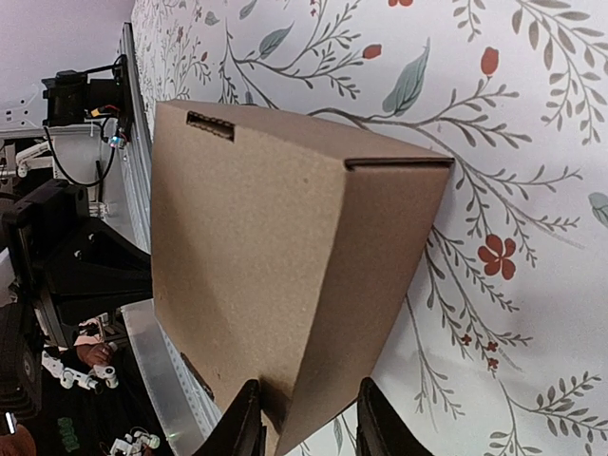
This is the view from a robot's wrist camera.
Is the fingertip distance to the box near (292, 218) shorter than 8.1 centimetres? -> Yes
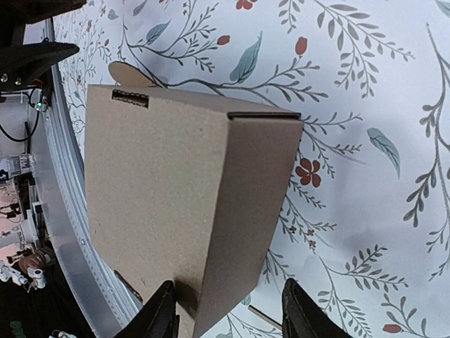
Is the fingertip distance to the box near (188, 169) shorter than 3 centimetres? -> No
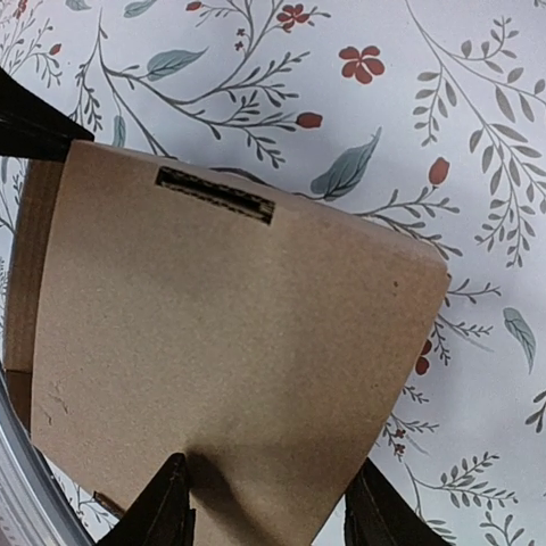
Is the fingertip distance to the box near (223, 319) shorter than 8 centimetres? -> Yes
